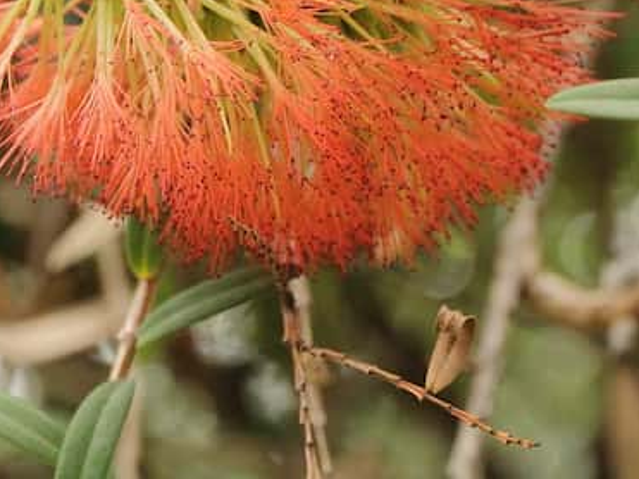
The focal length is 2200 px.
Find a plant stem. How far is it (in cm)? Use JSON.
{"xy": [133, 328], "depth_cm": 30.6}
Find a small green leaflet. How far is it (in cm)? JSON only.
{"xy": [204, 302], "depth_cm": 30.8}
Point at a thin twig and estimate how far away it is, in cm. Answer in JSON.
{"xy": [417, 393], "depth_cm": 27.6}
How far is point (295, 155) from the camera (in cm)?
28.9
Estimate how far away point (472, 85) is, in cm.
30.0
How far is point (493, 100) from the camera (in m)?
0.304
